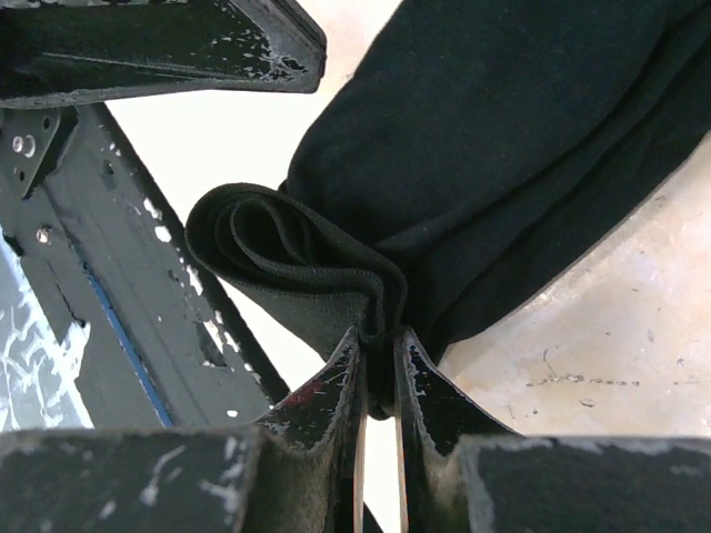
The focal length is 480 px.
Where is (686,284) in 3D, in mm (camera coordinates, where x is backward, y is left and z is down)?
(-123, -90, 5)

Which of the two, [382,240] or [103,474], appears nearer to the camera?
[103,474]

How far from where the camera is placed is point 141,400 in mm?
250

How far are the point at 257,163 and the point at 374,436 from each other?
0.15 metres

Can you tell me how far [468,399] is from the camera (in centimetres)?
8.8

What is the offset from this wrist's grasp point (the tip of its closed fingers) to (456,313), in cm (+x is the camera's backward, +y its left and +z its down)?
(-0.3, -2.3, -0.6)

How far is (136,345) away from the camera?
260mm

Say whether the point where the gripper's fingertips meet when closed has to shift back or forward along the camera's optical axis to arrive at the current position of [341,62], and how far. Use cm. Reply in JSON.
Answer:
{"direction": "forward", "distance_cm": 3.6}

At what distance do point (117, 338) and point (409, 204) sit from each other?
186mm

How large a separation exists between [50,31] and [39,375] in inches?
10.28

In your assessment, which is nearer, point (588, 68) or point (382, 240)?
point (588, 68)

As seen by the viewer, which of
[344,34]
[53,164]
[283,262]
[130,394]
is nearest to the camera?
[283,262]

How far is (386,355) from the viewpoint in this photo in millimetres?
118

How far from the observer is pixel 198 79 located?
12.3 centimetres

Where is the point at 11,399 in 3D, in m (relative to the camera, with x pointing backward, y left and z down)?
(-0.329, 0.223, 0.086)

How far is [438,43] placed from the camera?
0.15 m

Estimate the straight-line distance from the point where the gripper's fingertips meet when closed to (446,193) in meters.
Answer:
0.05

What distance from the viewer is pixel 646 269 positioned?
0.420 ft

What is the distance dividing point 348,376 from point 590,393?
0.08 meters

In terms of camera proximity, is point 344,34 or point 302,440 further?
point 344,34

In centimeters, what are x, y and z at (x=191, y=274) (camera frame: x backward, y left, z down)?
(-23.5, 7.7, 0.4)

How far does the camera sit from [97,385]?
27.2cm

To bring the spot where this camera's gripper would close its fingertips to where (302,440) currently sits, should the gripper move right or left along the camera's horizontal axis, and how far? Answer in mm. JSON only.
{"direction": "left", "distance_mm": 16}

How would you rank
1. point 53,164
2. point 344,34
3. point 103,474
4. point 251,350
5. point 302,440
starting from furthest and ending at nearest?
1. point 53,164
2. point 251,350
3. point 344,34
4. point 302,440
5. point 103,474

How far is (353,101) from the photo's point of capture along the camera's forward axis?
0.17 meters

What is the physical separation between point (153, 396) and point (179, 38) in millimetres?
187

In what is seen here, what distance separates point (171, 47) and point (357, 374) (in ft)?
0.29
